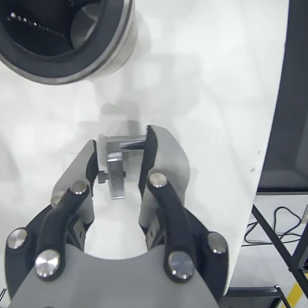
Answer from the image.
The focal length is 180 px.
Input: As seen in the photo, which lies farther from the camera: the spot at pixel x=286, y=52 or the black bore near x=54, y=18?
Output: The spot at pixel x=286, y=52 is farther.
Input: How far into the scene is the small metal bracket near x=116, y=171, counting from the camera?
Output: It's about 11.1 centimeters away.
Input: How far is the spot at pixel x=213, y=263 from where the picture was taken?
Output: 7.0 centimeters.
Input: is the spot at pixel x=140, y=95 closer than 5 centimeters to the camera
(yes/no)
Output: no
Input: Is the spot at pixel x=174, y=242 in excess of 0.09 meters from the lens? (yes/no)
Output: no
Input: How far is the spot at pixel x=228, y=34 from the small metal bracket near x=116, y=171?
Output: ~10.9 centimeters
